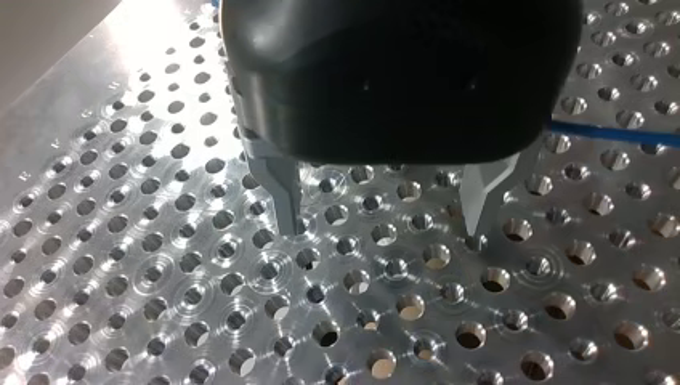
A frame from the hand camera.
What's the distance to the surface at (167,255) from the camera position (centimeters)?
Answer:
about 18.5 cm
For this photo, is the surface at (215,215) or the surface at (400,283) closer to the camera?
Answer:
the surface at (400,283)
Say the depth of the surface at (249,212). Measure in centimeters.
Answer:
about 18.9 cm
